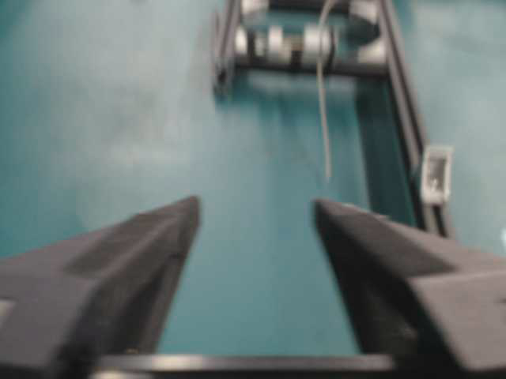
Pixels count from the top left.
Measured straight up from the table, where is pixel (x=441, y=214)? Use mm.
36
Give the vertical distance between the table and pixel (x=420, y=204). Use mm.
35
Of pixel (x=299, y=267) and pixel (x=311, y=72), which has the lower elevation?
pixel (x=299, y=267)
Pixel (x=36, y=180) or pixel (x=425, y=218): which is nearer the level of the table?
pixel (x=36, y=180)
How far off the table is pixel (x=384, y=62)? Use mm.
31
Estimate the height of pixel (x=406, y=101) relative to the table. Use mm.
29
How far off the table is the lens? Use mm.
291
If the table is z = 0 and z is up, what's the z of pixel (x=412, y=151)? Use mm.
35
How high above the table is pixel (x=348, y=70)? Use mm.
28
